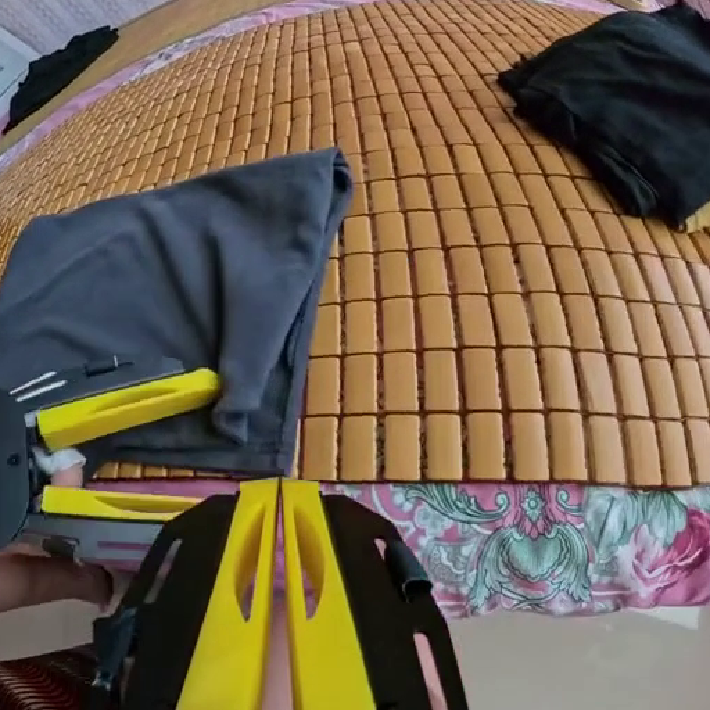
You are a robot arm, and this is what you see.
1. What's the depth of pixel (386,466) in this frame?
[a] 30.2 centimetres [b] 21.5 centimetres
[b]
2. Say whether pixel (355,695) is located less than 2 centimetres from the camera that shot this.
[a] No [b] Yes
[a]
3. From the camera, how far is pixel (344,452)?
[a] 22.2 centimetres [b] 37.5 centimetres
[a]
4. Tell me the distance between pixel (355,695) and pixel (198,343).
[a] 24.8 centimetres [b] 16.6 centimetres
[a]
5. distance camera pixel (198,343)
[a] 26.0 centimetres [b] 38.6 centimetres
[a]
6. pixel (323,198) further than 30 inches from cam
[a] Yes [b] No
[b]
